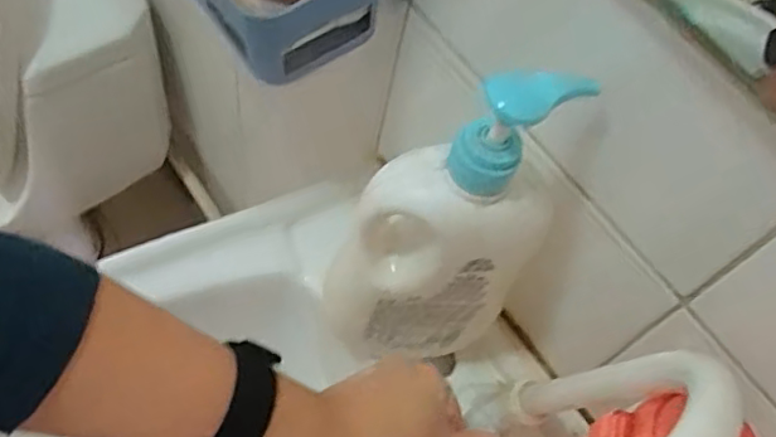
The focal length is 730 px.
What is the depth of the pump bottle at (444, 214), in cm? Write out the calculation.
Edges: (516, 70), (392, 353)
True size ≈ 18.5 cm
Apparent size = √((516 - 392)² + (353 - 70)²) = 309 px
Distance = focal length · true size / apparent size = 730 · 18.5 / 309 = 43.7 cm
